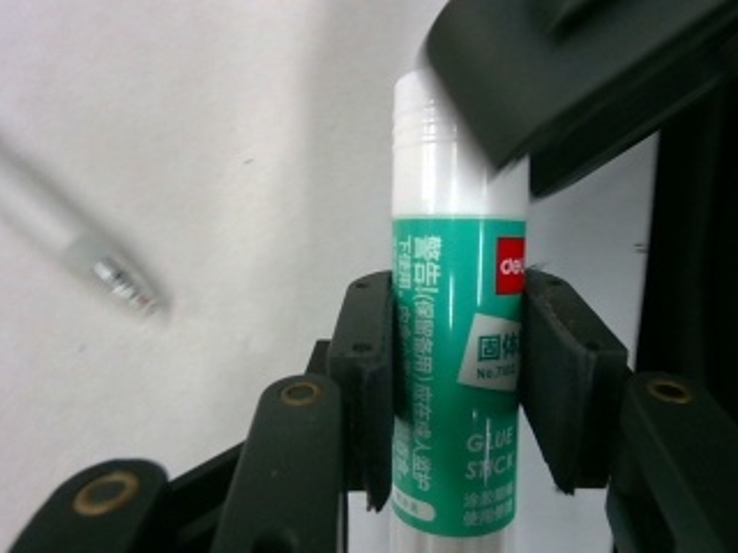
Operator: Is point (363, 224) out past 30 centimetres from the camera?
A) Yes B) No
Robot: B) No
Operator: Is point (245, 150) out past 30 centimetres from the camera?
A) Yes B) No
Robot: B) No
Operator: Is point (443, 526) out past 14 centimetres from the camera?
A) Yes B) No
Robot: B) No
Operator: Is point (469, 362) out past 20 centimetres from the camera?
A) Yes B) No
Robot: B) No
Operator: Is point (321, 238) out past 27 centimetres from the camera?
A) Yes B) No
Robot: B) No
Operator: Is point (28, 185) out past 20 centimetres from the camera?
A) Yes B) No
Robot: B) No
